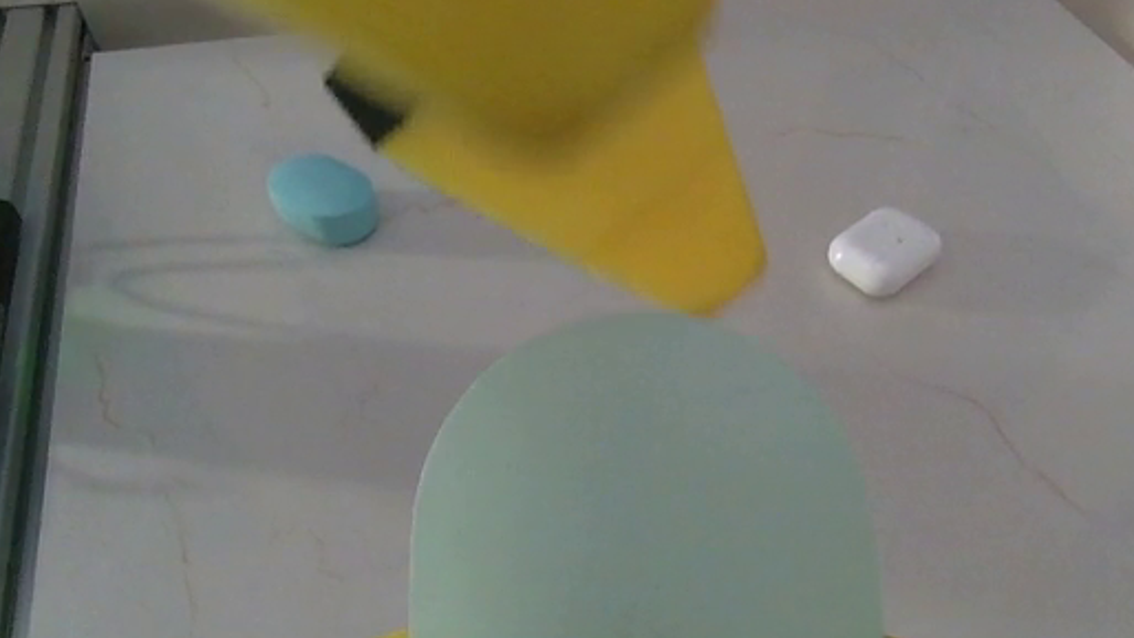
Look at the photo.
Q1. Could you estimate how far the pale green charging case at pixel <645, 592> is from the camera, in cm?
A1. Seen from the camera, the pale green charging case at pixel <645, 592> lies at a depth of 7.1 centimeters.

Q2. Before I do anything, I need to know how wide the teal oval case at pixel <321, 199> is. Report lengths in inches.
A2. The estimated width of the teal oval case at pixel <321, 199> is 2.4 inches.

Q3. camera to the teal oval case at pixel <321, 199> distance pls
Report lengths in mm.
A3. Measured from the camera, the teal oval case at pixel <321, 199> is 440 millimeters away.

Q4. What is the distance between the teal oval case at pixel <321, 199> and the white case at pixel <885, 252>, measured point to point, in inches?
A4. The teal oval case at pixel <321, 199> and the white case at pixel <885, 252> sit about 11.5 inches from each other.

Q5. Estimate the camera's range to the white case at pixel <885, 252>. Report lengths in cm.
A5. From where the picture was taken, the white case at pixel <885, 252> is about 45.2 centimeters away.

